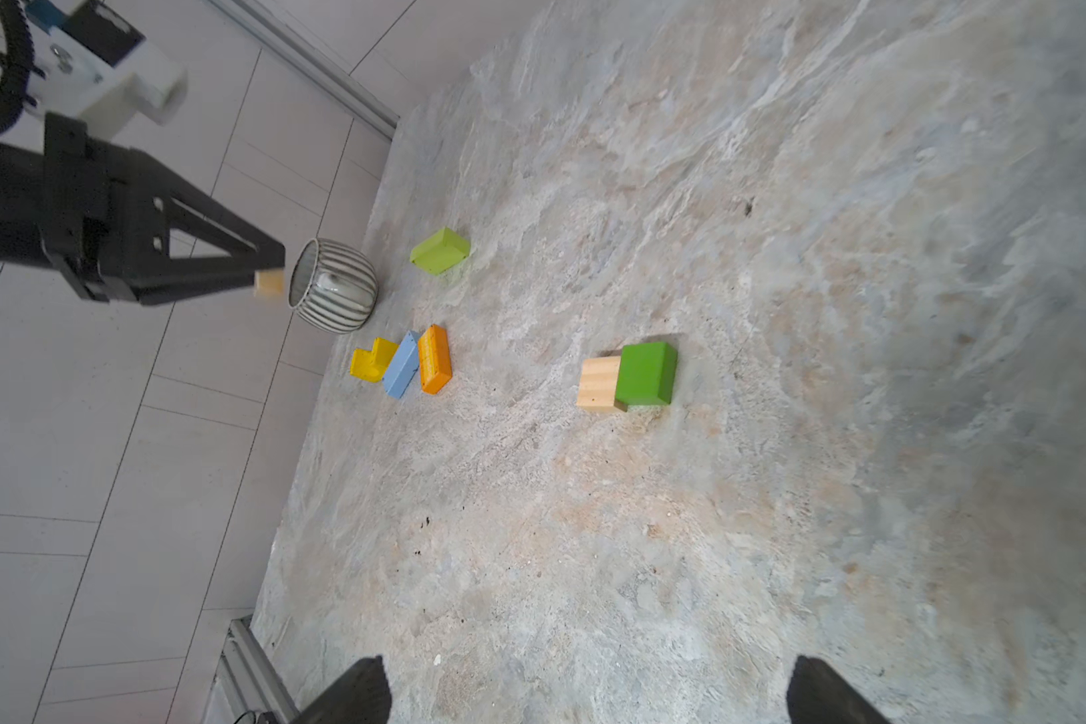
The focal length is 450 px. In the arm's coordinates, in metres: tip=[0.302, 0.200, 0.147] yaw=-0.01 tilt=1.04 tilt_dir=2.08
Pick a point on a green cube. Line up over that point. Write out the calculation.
Green cube: at (645, 375)
Spot straight below the gripper: (785, 650)
Offset right in the image: about -0.047 m
Offset up in the image: about 0.130 m
Image right, in the arm's axes = (cos(yaw), sin(yaw)) = (cos(-0.01), sin(-0.01)) = (1.000, -0.010)
Image up, in the arm's axes = (-sin(yaw), cos(yaw)) = (0.010, 1.000)
Move = offset right * image right + offset up * image up = -0.047 * (1.000, -0.010) + 0.130 * (0.010, 1.000) = (-0.046, 0.130) m
Goal = tip + move = (0.302, 0.200) + (-0.046, 0.130) = (0.256, 0.330) m
Distance to move = sqrt((-0.046)^2 + 0.130^2) = 0.138 m
Lined up before the move (within 0.02 m)? 0.138 >= 0.02, so no
